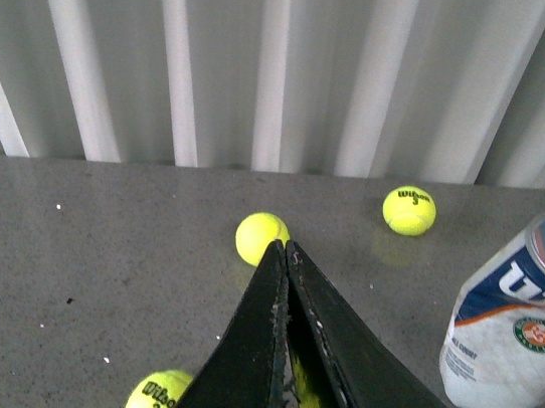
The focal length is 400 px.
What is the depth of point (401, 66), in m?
0.570
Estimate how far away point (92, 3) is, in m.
0.540
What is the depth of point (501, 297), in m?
0.293
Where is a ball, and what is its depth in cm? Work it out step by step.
Location: (407, 207)
Endpoints: (383, 211), (435, 211)
Size in pixels = 435 - 383 = 52 px
True size ~ 6.8 cm
Depth = focal length * true size / size in pixels = 400 * 6.8 / 52 = 52.3 cm
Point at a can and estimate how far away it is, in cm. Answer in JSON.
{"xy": [501, 353], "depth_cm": 31.4}
